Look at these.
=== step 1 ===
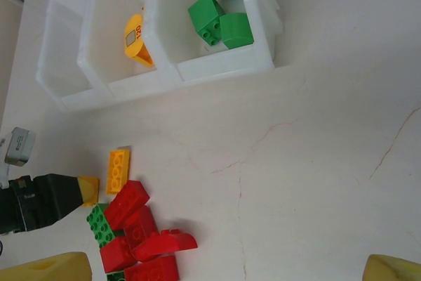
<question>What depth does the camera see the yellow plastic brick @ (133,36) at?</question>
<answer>~0.37 metres</answer>
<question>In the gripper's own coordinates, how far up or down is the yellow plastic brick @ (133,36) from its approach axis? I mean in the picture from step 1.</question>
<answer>Up: 0.06 metres</answer>
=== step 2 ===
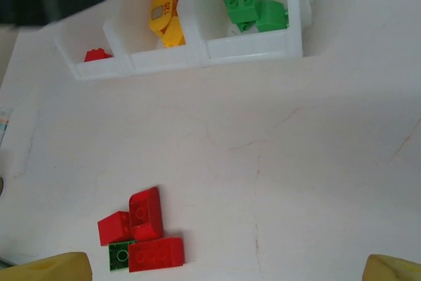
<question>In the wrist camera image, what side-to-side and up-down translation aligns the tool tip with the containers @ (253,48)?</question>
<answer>Right: 0.03 metres / up: 0.06 metres</answer>
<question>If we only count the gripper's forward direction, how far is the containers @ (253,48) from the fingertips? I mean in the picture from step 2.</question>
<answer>~0.25 metres</answer>
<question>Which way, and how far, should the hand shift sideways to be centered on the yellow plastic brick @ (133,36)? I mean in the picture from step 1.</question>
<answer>Left: 0.13 metres</answer>
